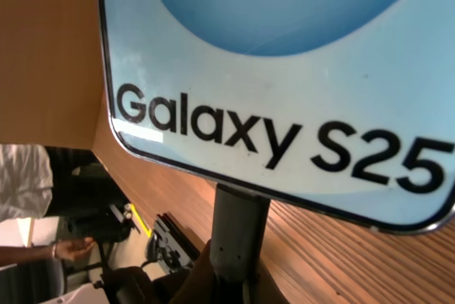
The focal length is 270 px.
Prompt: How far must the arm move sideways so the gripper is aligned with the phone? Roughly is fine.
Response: Looks like 15 millimetres right.

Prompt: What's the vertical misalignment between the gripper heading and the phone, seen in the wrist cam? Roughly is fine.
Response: Move 60 millimetres up.

